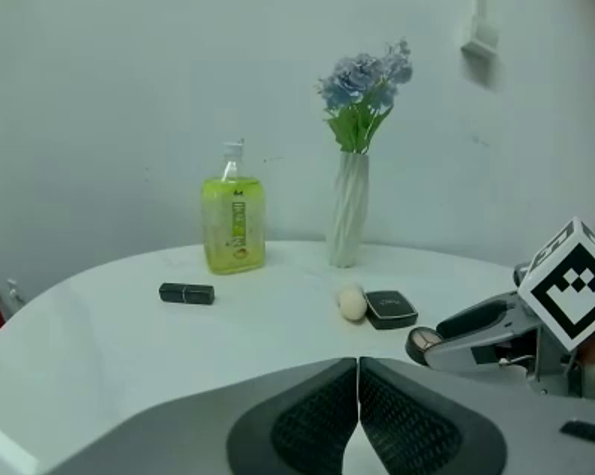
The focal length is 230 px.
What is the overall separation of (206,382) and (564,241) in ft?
1.090

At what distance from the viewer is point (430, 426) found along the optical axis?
0.050 metres

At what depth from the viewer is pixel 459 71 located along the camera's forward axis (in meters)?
0.401

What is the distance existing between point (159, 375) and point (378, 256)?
446 mm

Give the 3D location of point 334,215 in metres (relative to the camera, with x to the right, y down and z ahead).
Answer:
(0.065, -0.041, 0.398)

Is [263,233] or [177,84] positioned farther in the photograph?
[177,84]

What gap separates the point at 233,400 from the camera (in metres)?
0.070

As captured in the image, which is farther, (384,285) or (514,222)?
(514,222)

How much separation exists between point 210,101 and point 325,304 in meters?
0.504

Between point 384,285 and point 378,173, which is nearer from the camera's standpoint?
point 384,285

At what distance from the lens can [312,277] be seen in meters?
0.395

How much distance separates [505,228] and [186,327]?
83.1 cm

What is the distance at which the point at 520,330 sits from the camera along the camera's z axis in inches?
4.71

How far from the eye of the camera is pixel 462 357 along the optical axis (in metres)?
0.162

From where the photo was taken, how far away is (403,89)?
438 millimetres

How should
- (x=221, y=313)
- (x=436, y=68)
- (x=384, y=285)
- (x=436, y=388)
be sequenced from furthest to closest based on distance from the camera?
(x=436, y=68), (x=384, y=285), (x=221, y=313), (x=436, y=388)

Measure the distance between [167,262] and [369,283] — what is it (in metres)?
0.376

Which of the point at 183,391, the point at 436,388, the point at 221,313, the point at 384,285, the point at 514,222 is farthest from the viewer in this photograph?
the point at 514,222

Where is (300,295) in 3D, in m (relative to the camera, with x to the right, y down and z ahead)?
(0.003, 0.090, 0.344)

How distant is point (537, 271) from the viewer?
0.344 ft

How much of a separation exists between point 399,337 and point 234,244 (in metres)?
0.284

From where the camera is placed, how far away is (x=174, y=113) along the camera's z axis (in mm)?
497

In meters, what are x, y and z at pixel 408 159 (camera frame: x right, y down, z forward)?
(0.261, -0.195, 0.491)
